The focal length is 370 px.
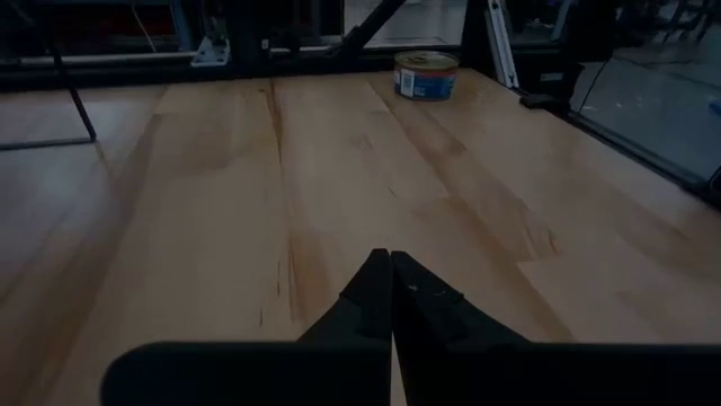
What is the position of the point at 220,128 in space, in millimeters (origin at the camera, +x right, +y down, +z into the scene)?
(-153, -84, 389)

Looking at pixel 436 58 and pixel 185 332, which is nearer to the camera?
pixel 185 332

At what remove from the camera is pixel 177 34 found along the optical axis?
2.490 m

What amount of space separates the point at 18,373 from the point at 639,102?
355.6 cm

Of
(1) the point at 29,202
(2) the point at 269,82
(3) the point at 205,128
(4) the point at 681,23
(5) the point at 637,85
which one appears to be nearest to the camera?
(1) the point at 29,202

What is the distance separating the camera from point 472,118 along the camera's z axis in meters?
0.420

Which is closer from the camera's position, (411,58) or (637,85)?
(411,58)

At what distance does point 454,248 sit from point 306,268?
9.7 centimetres

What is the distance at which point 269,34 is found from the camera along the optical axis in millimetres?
534

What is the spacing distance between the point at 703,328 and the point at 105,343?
310mm

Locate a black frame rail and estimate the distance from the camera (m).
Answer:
(339, 64), 0.548 m

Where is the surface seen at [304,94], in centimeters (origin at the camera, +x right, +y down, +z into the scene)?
(-7.6, -14.6, 47.5)

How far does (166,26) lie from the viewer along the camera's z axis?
256.7 centimetres

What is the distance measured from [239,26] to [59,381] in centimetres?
47.5

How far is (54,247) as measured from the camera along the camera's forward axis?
23.4cm

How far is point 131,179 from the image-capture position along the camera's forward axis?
0.990 ft

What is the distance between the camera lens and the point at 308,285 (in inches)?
8.36

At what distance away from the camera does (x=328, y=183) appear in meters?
0.303
